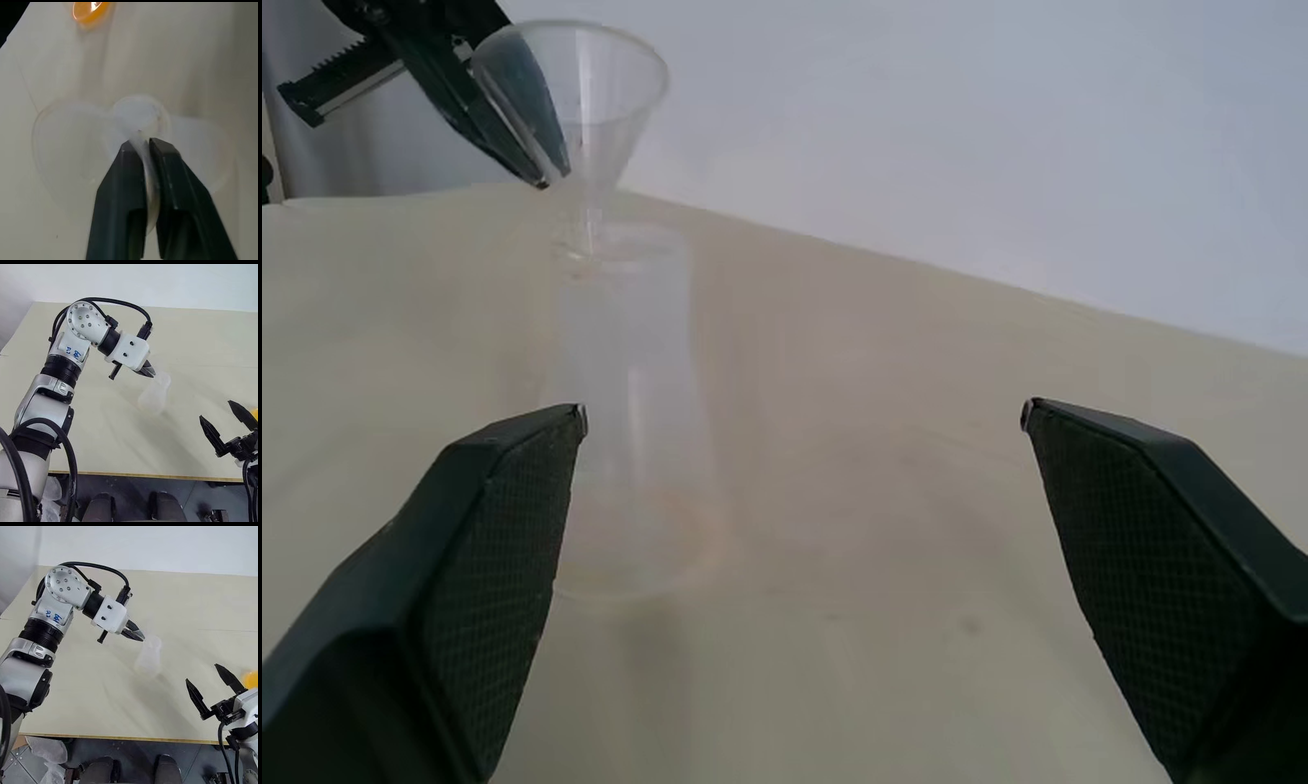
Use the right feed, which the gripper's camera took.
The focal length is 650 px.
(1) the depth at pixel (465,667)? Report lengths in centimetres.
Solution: About 6.2 centimetres.
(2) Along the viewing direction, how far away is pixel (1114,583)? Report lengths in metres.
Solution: The depth is 0.077 metres.
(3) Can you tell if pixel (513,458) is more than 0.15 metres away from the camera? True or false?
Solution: false
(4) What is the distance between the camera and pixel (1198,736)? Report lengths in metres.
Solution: Approximately 0.064 metres.
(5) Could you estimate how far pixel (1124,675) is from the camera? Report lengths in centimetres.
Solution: Estimated at 7.5 centimetres.
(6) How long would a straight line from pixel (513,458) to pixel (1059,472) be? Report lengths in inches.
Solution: It comes to 2.9 inches.
